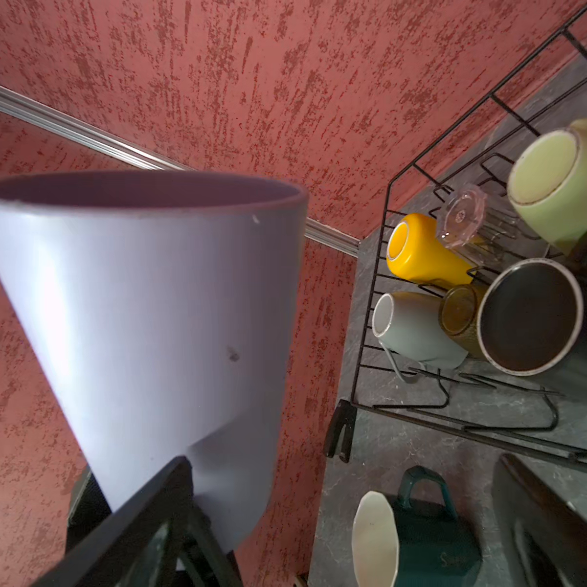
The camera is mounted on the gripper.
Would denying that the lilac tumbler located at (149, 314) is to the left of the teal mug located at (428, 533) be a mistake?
Yes.

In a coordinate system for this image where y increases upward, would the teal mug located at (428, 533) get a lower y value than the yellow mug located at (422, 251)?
Yes.

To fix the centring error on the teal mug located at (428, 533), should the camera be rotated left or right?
Right.

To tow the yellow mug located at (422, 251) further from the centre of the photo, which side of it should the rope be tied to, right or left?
Right.

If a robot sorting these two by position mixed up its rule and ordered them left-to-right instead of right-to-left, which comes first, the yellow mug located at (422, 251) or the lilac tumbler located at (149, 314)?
The lilac tumbler.

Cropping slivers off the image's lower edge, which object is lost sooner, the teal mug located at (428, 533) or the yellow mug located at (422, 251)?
The teal mug.

